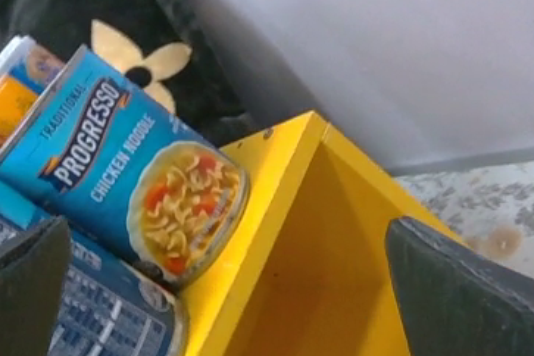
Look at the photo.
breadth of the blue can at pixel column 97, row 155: 0.070 m
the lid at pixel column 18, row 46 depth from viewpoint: 0.349 m
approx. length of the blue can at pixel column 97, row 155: 0.111 m
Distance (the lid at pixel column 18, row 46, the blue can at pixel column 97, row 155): 0.127 m
